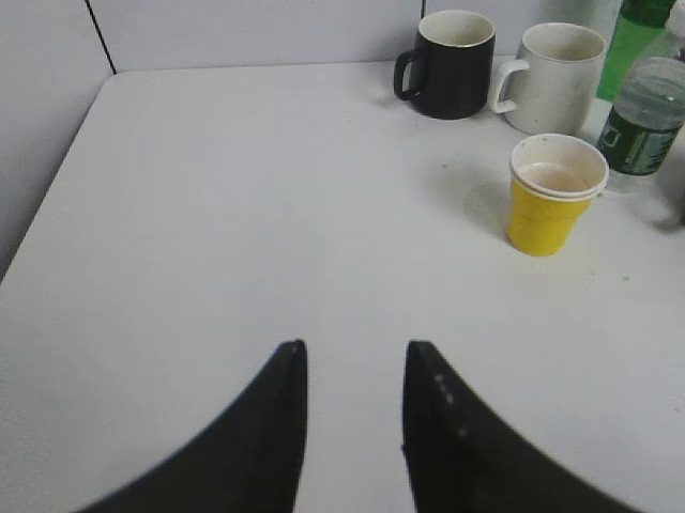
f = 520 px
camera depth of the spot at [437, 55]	55 centimetres
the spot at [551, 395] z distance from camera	37 centimetres
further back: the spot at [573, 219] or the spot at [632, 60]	the spot at [632, 60]
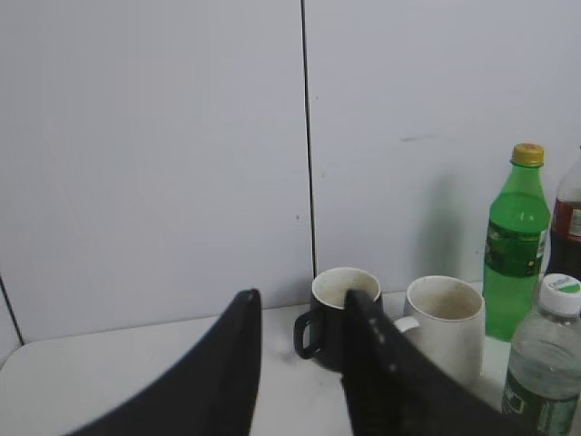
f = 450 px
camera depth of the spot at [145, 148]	52 centimetres
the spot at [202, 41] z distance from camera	49 centimetres
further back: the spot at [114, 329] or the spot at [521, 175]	the spot at [114, 329]
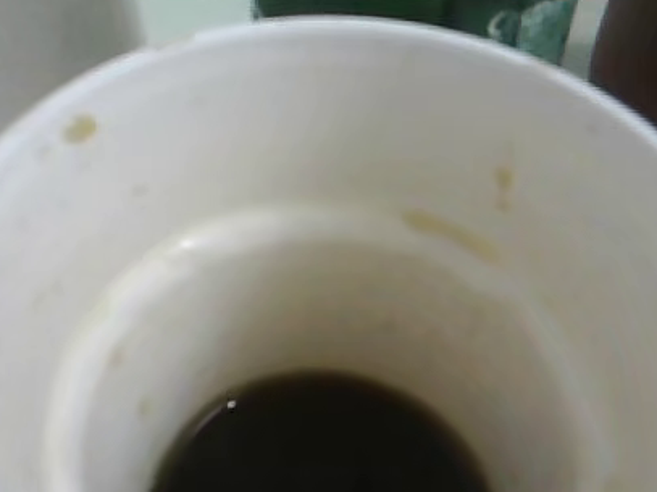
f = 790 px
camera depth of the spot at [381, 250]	11 centimetres
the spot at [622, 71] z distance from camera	18 centimetres
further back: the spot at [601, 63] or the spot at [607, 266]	the spot at [601, 63]
